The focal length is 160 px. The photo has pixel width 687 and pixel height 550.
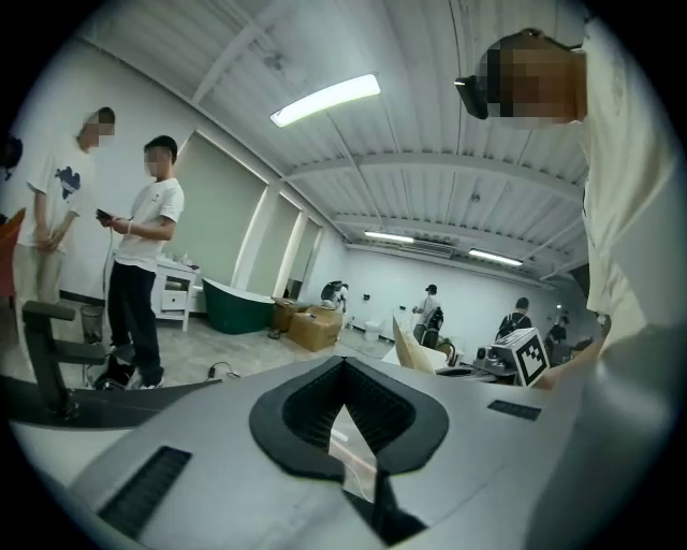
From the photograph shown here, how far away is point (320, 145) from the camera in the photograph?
2.028m

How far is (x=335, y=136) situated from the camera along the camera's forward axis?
1807 mm

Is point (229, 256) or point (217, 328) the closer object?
point (217, 328)

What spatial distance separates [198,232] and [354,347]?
3.641 meters

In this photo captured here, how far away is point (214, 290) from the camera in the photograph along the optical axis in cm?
179.4

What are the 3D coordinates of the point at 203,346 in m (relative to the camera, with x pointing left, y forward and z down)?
(1.658, 1.453, 0.836)

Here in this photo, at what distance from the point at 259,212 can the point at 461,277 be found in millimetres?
5264

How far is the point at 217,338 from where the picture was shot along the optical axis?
1763 mm

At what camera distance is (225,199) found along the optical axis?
219.8cm

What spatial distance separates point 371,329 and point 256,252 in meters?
3.454

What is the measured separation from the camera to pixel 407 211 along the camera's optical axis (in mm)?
3110

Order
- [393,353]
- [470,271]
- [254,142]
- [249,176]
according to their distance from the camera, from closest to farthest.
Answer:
[393,353] → [254,142] → [249,176] → [470,271]

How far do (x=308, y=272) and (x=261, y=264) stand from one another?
149.3 centimetres

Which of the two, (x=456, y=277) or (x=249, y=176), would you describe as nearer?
(x=249, y=176)

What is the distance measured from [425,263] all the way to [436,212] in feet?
6.898

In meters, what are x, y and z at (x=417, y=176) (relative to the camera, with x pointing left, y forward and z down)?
(-1.103, 2.096, -1.500)

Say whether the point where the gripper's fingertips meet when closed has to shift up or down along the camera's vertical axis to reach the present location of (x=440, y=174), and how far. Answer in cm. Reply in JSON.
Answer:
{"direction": "up", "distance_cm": 149.2}

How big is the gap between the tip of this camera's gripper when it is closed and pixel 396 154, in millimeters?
2466

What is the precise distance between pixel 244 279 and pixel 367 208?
119.64 inches

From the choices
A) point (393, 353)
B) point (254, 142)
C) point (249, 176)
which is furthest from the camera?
point (249, 176)

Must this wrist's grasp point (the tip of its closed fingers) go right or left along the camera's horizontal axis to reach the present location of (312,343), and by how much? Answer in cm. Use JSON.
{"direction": "left", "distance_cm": 52.3}

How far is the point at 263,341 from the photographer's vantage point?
2270 mm

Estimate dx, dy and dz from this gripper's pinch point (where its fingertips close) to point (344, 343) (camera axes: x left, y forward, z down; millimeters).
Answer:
(10, 3316, 1451)

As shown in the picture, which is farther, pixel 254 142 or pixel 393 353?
pixel 254 142

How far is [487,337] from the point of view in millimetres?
3359

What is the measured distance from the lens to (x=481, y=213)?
7.252 ft

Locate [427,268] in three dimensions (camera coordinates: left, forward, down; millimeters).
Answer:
(-2505, 4514, -229)
